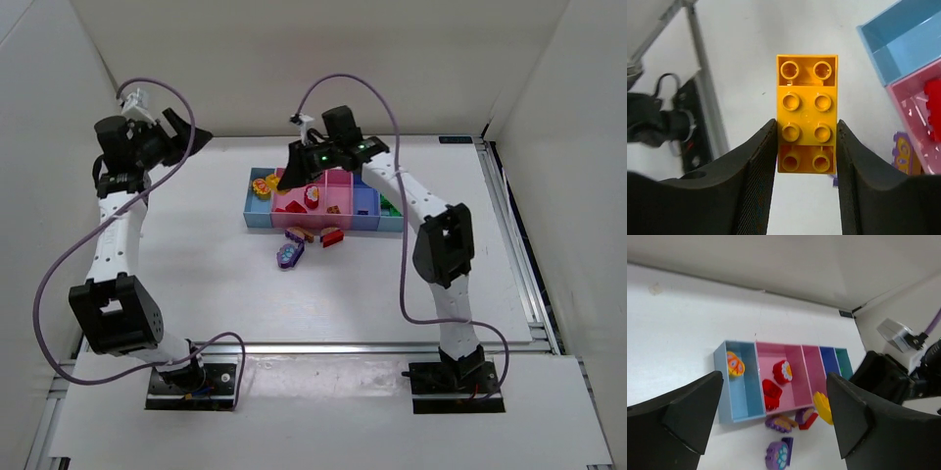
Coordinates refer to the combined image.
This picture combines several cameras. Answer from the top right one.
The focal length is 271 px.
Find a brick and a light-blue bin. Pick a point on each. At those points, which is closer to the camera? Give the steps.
Brick: pixel (807, 113), depth ≈ 13.7 cm
Light-blue bin: pixel (929, 37), depth ≈ 31.8 cm
Depths: 13.7 < 31.8
Answer: brick
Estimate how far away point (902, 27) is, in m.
0.320
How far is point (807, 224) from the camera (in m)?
0.386
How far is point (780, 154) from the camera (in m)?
0.140
